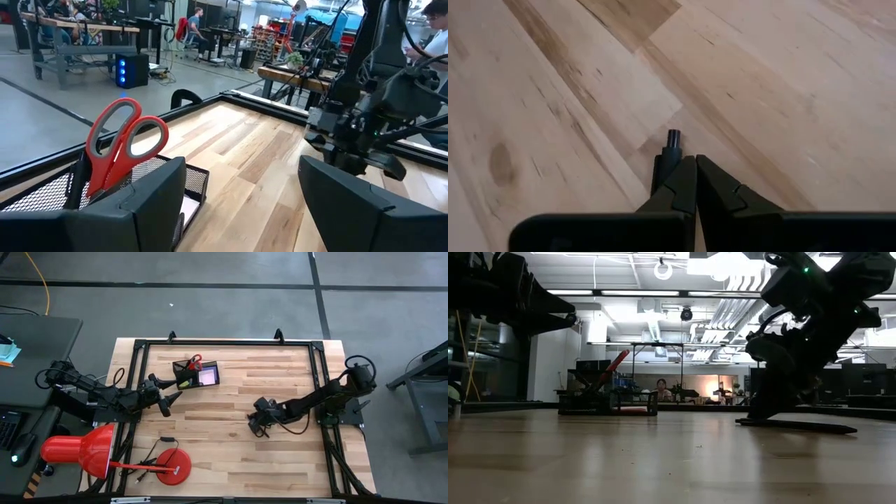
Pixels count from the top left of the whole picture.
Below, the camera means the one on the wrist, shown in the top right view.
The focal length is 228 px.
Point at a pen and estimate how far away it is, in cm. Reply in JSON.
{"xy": [666, 160], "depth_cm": 11.1}
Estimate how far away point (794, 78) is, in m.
0.110
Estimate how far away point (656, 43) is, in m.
0.136
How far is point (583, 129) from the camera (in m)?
0.134
